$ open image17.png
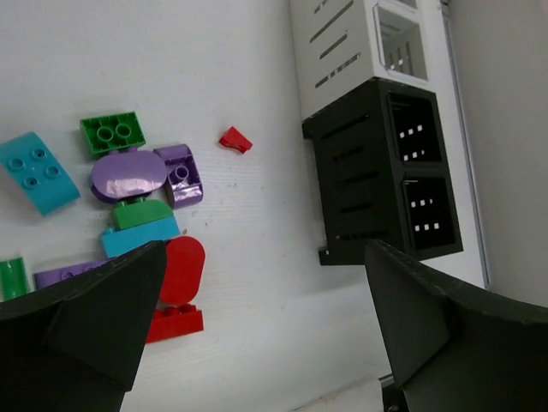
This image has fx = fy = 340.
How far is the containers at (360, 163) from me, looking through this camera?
36 cm
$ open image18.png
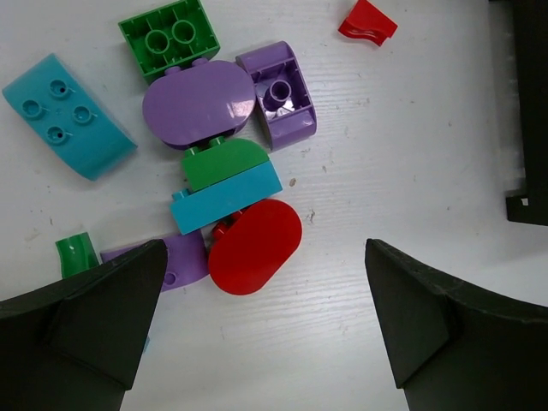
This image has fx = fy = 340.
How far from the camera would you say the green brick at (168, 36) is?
19 cm
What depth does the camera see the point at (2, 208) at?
20 cm
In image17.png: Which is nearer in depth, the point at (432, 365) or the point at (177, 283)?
the point at (432, 365)
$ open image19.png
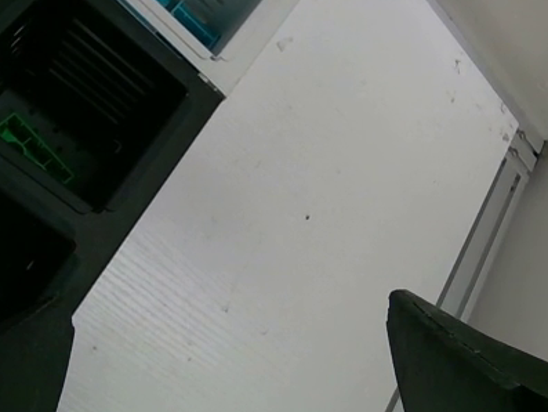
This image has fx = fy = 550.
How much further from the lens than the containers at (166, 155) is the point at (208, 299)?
14 cm
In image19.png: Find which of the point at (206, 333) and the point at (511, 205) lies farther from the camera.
the point at (511, 205)
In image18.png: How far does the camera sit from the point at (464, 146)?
25 cm
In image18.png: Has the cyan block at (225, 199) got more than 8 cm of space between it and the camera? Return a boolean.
true
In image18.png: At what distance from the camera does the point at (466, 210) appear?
26 cm
